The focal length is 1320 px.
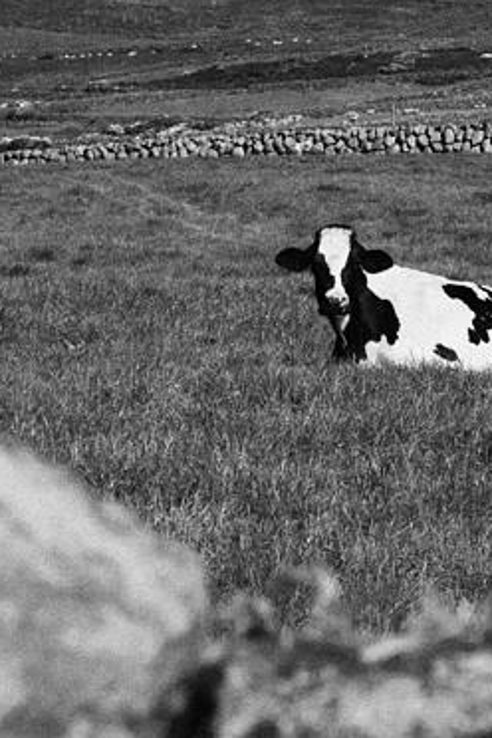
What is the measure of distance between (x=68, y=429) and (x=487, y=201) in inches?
794

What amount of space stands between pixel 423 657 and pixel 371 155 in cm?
3776

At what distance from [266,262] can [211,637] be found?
15035 millimetres

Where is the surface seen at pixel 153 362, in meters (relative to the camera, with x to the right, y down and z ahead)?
(-0.84, -0.07, 12.14)

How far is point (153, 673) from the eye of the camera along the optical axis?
9.47 ft

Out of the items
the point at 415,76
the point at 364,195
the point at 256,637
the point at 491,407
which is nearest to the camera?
the point at 256,637

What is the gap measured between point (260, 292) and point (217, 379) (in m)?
5.62

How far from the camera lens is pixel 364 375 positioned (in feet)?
38.0

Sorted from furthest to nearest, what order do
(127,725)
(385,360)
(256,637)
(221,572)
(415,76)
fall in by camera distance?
(415,76) → (385,360) → (221,572) → (256,637) → (127,725)

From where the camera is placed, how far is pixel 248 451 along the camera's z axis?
28.8ft

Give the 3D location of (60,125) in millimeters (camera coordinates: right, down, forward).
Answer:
(-8050, -10567, 57327)

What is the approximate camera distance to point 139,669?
285 cm

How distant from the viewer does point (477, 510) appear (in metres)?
7.55

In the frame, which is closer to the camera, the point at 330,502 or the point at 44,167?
the point at 330,502

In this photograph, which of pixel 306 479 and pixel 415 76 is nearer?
pixel 306 479

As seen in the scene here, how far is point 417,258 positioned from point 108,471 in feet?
40.9

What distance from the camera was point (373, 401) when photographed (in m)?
10.4

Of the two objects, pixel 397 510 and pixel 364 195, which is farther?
pixel 364 195

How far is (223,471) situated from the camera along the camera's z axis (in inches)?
322

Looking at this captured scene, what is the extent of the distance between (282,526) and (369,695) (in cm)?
416

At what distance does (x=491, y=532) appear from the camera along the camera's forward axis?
7.12 m

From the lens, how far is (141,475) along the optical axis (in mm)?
8263

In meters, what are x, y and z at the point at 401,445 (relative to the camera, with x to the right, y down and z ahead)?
(1.06, 0.52, 8.99)
